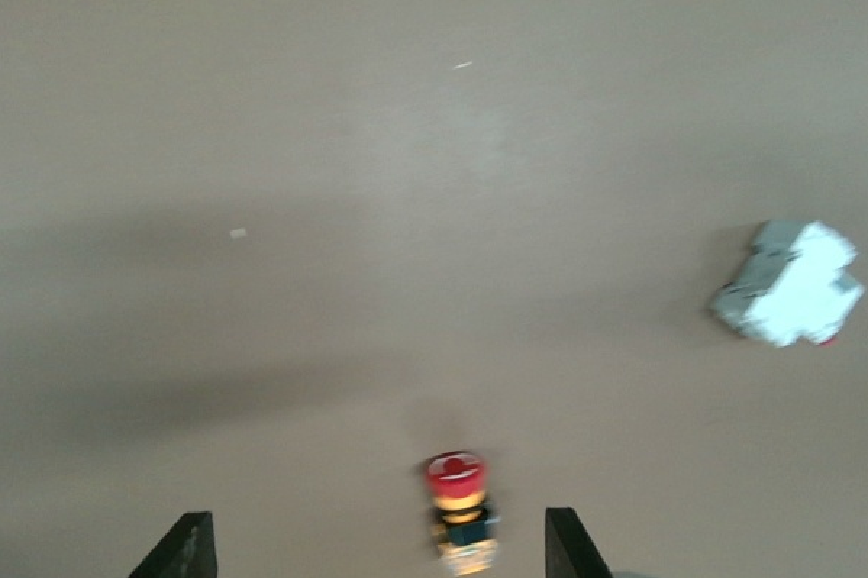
Lateral offset direction of the white block relative to the TCP: left or right? Reply in plain English.
In this image, the white block sits on the gripper's right.
How far forward is the white block, measured from the fingertips along where the gripper points? Report lengths in millimetres. Reply in plain English.
The gripper's remaining advance to be level with the white block is 209 mm.
how far up or down should you move the gripper, in its own frame, to line up on the white block? Report lengths in millimetres. Reply in plain English.
In the gripper's frame, the white block sits relative to its pointing line, up or down, at 55 mm up.
